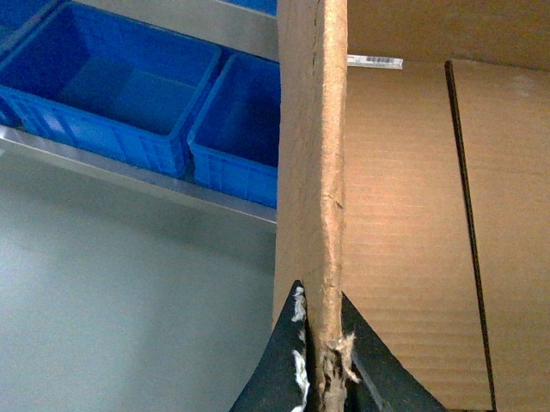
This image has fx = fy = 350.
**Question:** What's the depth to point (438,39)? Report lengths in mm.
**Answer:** 293mm.

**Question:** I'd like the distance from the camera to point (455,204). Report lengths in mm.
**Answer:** 280mm.

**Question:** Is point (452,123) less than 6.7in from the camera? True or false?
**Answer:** False.

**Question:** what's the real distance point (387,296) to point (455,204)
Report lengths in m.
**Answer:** 0.096m.

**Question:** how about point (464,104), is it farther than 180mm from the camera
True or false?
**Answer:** True.

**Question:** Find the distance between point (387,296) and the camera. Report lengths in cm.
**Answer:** 25.4cm.

